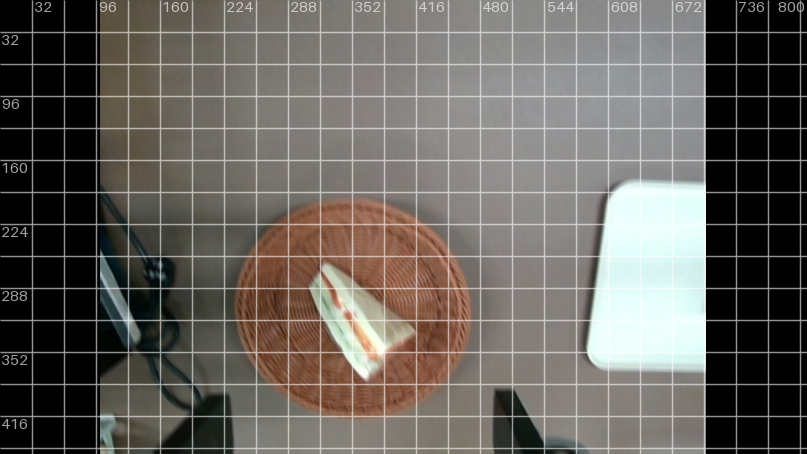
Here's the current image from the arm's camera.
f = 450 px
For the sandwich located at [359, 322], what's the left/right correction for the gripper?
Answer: left by 6 cm
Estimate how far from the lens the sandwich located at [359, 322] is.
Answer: 51 cm
